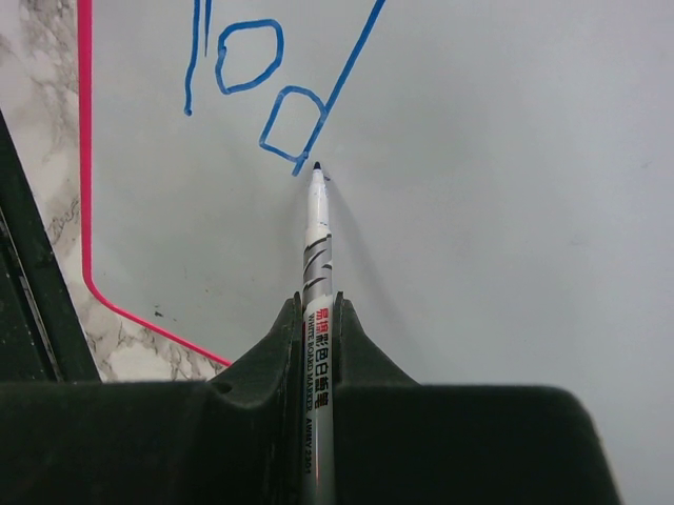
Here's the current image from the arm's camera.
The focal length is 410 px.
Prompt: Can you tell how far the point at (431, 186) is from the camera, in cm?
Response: 16.6 centimetres

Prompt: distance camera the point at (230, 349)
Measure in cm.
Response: 27.6 centimetres

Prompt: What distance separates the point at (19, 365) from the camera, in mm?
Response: 313 millimetres

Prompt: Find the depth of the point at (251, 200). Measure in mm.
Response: 194 millimetres

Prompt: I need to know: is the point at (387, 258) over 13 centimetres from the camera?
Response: Yes

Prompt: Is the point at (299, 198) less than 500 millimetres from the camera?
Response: Yes

